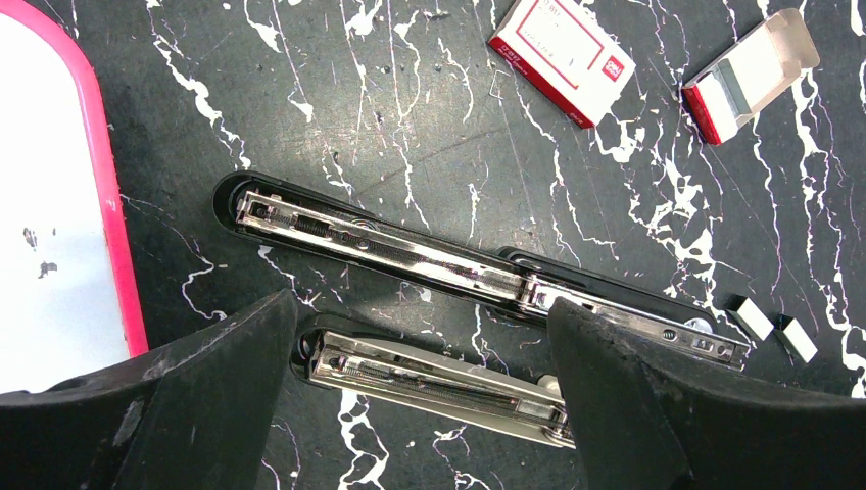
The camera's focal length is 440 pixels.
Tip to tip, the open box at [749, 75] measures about 8 cm.
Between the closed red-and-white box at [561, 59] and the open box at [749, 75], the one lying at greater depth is the open box.
